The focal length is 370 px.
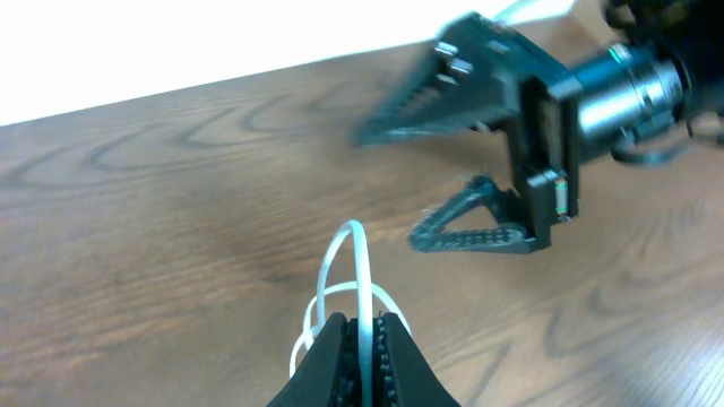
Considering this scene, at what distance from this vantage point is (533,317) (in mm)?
459

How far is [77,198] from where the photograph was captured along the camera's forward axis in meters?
0.445

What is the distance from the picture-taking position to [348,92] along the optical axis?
61.3 cm

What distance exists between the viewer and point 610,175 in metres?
0.607

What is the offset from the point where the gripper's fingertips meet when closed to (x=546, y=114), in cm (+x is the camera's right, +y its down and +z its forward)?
(8.7, -7.6, 7.8)

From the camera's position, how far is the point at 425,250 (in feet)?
0.832

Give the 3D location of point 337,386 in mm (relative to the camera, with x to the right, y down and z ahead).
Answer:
(-5, 34, 68)

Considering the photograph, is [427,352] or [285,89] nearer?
[427,352]

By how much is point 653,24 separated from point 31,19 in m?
0.578

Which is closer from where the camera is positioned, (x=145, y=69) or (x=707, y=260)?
(x=145, y=69)

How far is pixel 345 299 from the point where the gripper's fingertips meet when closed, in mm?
347

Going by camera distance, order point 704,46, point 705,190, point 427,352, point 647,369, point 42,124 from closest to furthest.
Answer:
point 704,46, point 427,352, point 647,369, point 42,124, point 705,190

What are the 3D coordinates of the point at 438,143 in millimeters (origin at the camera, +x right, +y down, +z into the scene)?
(117, -97, 586)

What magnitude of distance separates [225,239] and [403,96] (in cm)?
33.4

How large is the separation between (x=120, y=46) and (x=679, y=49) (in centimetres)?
56.9

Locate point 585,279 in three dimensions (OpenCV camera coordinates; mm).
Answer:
(301, 104, 498)

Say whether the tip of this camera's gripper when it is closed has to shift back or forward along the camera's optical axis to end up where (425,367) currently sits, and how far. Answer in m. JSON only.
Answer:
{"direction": "back", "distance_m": 0.029}

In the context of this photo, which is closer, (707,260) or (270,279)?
(270,279)

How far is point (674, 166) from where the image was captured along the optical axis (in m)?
0.644

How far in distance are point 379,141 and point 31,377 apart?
41.4cm

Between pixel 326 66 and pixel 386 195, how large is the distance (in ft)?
0.897

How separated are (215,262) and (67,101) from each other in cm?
31.7

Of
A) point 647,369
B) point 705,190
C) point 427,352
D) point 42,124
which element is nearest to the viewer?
point 427,352

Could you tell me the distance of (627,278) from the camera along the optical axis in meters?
0.509

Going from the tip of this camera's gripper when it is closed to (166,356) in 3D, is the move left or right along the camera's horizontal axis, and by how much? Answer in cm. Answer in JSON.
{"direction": "left", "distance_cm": 20.2}

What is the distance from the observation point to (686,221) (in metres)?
0.581

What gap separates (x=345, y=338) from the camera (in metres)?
0.082
